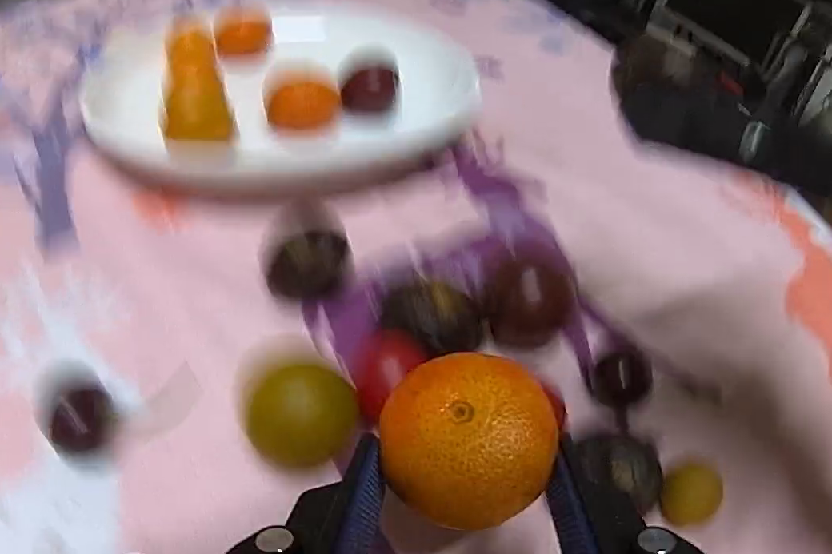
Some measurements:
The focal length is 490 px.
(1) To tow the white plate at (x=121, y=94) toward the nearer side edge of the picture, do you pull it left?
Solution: yes
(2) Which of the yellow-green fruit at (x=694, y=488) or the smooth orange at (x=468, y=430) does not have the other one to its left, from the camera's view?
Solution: the smooth orange
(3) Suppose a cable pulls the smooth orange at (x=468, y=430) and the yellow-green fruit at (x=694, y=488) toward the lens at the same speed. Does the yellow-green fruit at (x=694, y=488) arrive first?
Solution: no
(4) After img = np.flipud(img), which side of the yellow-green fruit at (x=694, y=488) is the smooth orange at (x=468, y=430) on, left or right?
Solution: left
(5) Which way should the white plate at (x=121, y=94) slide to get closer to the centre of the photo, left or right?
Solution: right
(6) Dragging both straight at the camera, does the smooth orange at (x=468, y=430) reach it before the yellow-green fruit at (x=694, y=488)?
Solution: yes
